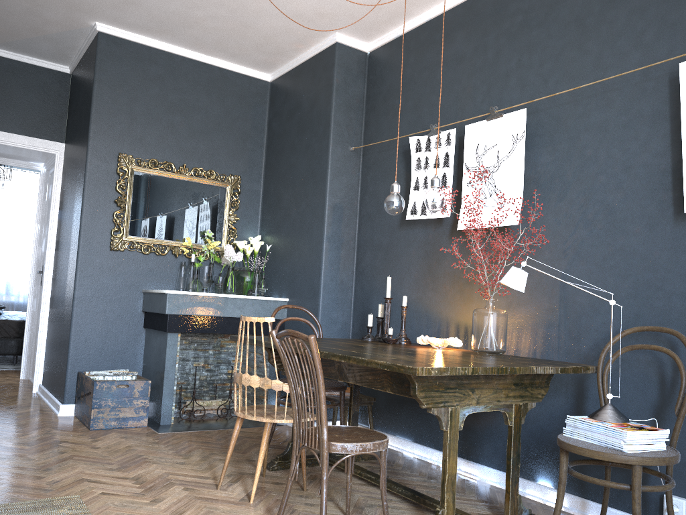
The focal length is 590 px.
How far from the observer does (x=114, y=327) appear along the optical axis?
4.63 metres

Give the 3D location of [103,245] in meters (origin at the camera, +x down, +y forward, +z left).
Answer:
(-0.16, 4.60, 1.86)

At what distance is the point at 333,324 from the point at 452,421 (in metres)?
2.14

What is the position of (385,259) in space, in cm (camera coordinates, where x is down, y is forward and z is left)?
(-5, 429, -31)

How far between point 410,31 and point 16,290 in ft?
25.3

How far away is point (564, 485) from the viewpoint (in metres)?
2.33

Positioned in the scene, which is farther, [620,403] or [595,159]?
[595,159]

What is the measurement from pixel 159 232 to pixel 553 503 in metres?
3.48

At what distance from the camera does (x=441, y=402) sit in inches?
93.0

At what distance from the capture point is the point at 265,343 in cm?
302

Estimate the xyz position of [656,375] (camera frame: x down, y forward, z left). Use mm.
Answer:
(477, 2621, -1385)

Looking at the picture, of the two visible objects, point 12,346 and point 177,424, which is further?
point 12,346

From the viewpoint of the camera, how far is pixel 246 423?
4508 mm

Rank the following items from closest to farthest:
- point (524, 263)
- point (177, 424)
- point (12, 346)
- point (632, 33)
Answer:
point (524, 263) → point (632, 33) → point (177, 424) → point (12, 346)

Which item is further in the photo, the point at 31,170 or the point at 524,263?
the point at 31,170

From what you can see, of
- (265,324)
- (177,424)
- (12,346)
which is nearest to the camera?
(177,424)

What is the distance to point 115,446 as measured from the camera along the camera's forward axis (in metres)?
3.58

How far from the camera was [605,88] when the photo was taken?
2.96 m

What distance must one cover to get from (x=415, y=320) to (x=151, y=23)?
3.01 meters

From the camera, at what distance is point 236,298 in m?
4.57

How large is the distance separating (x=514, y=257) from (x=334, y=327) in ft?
5.90

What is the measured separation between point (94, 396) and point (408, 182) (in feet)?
8.49

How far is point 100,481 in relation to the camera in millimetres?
2899
